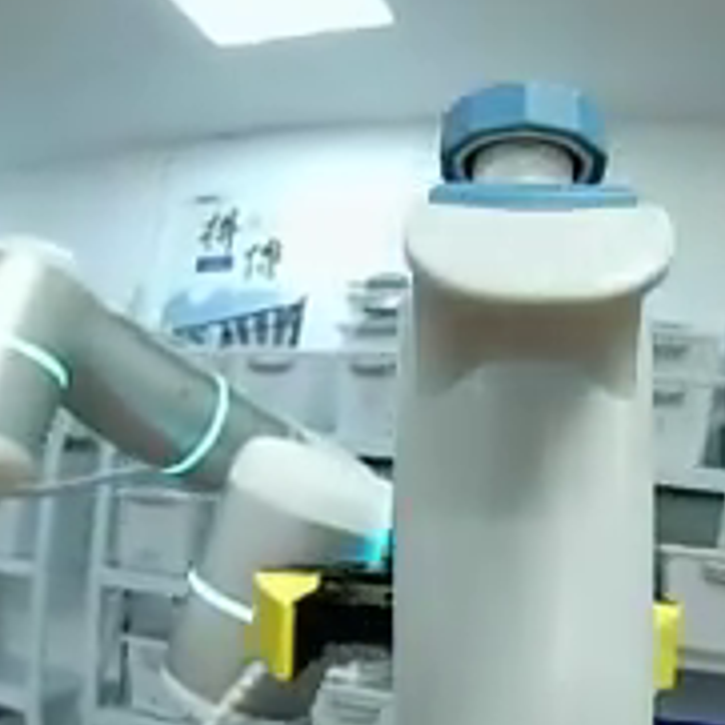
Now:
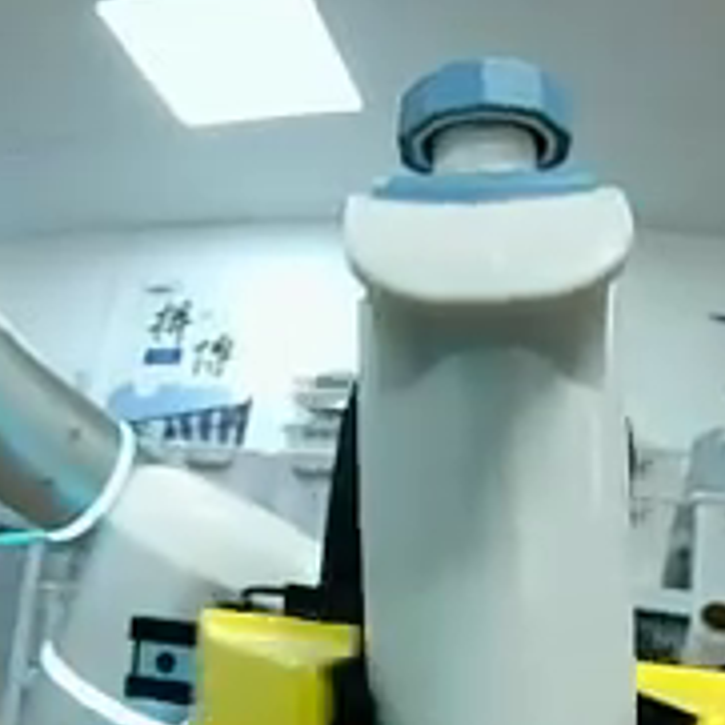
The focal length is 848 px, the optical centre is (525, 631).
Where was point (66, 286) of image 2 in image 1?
[114, 204]
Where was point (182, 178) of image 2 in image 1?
[218, 94]
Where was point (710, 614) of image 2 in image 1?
out of view
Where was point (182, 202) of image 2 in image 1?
[221, 116]
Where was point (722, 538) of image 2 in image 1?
out of view
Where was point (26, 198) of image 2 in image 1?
[65, 125]
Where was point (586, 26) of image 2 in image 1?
out of view
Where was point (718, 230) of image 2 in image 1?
out of view
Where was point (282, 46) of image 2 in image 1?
out of view
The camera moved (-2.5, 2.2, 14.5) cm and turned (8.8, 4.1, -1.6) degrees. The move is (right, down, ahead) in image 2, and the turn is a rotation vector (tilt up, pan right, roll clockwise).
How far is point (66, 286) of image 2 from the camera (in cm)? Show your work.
Match in image 1: (114, 204)
Lens distortion: too large to triangulate
Depth ≈ 274.1 cm
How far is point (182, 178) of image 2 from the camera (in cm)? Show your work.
Match in image 1: (218, 94)
Lens distortion: too large to triangulate
Depth ≈ 241.7 cm
